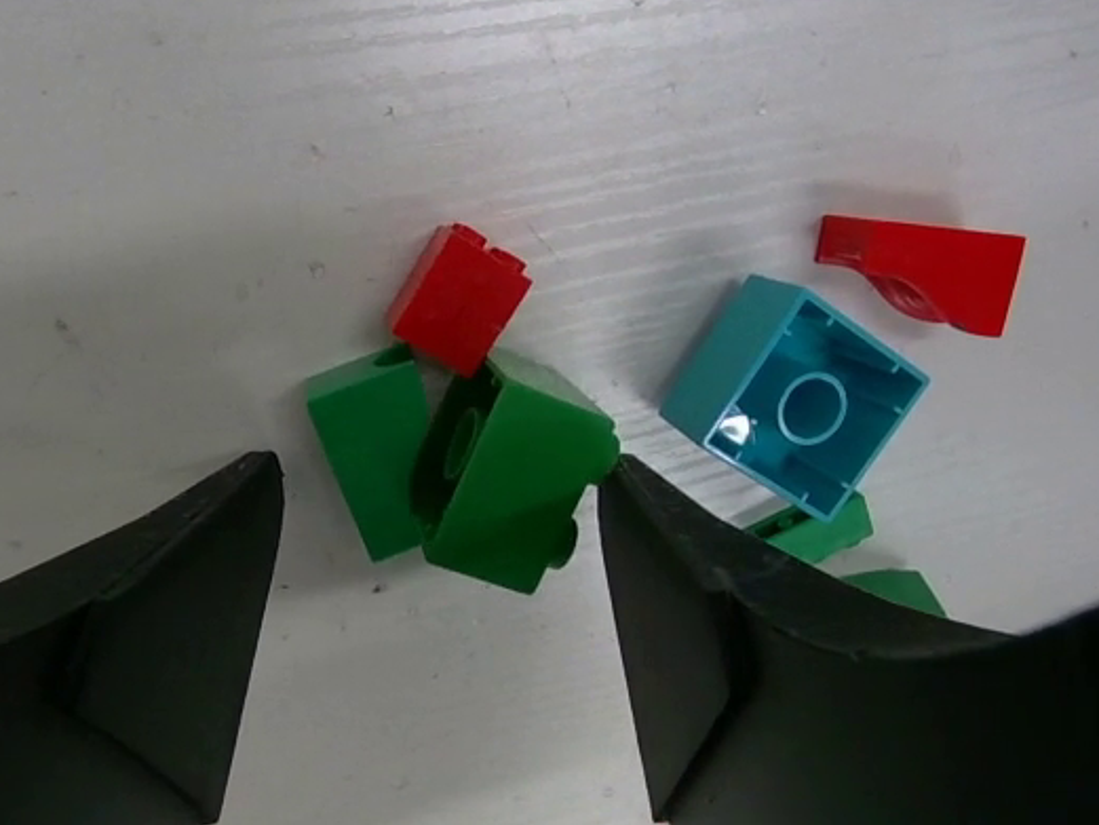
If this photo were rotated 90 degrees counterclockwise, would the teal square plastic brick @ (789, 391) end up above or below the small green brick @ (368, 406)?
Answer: above
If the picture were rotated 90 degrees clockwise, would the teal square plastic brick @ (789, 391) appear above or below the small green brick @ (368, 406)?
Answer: below
